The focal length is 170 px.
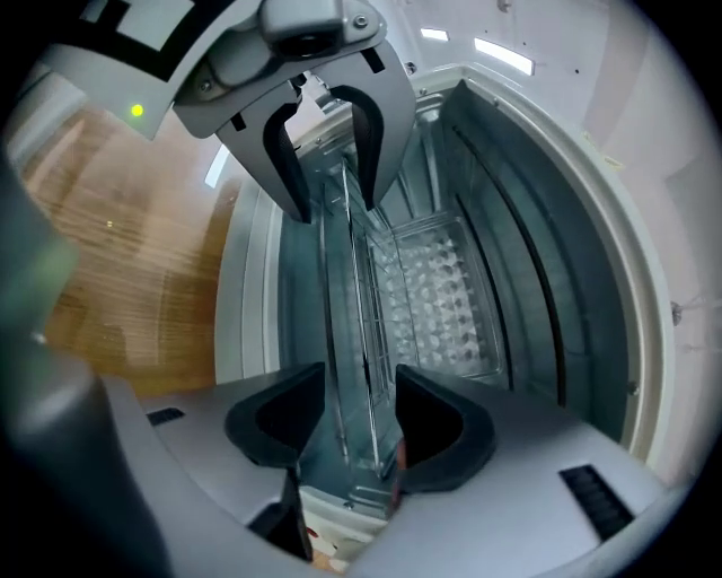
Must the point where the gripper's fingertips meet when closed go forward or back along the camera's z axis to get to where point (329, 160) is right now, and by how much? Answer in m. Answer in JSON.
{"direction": "forward", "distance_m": 0.062}

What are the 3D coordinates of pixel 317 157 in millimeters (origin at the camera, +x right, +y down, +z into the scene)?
(-50, -146, 163)

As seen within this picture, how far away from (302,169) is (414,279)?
249 mm

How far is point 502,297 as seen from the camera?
0.195 metres

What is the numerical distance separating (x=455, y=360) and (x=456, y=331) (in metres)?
0.050

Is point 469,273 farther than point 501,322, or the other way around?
point 469,273

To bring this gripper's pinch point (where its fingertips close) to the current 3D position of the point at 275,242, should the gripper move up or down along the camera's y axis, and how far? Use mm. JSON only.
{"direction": "up", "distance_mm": 92}

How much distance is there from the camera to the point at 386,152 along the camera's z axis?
87mm

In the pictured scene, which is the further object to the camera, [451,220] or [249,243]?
[451,220]

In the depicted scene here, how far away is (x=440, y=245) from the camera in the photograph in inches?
11.66

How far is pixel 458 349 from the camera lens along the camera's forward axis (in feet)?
0.833

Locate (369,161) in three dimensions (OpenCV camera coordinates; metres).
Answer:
(0.005, -0.078, 0.093)

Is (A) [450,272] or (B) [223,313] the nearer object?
(B) [223,313]

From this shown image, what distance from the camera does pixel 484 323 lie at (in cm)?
24.1

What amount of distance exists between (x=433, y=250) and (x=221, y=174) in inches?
12.92

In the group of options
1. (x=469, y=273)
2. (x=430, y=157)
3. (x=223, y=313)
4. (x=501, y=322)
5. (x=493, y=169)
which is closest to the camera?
(x=223, y=313)

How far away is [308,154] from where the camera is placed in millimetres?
157

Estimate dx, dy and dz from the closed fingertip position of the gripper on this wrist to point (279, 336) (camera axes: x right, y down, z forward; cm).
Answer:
(-5.6, -1.5, 1.3)

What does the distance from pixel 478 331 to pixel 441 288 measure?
0.316 ft

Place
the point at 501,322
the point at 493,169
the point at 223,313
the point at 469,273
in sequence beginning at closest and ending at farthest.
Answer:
the point at 223,313, the point at 493,169, the point at 501,322, the point at 469,273

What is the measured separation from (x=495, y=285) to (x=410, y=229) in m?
0.183

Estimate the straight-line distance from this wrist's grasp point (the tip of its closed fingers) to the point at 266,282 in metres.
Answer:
0.088

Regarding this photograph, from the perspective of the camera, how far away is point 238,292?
101 mm

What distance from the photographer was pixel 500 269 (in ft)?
0.627

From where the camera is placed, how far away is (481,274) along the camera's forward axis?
247mm

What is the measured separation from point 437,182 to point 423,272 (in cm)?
15.4

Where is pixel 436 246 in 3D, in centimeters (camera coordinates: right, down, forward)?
(13.9, -7.5, 30.0)
